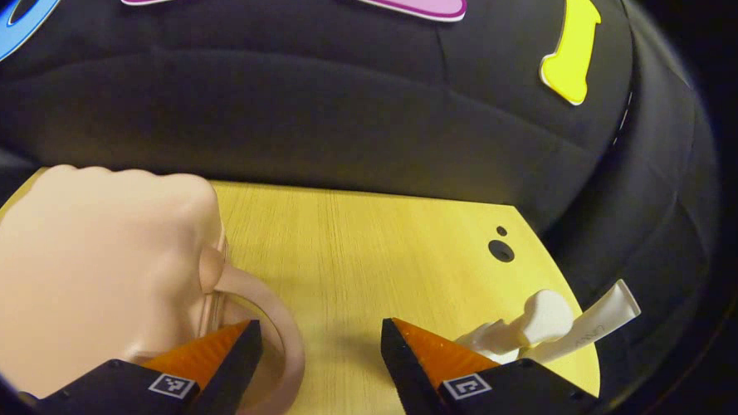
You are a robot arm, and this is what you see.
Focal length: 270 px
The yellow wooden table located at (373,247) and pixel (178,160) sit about 0.30 meters from each other.
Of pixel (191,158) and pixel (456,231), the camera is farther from pixel (456,231).
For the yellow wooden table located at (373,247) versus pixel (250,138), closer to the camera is pixel (250,138).
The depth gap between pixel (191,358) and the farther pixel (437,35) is 0.15 meters.
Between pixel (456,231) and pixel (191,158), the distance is 0.43 meters.
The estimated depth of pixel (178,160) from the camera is 0.29 meters.
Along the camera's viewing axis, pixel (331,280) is 0.31 meters out.
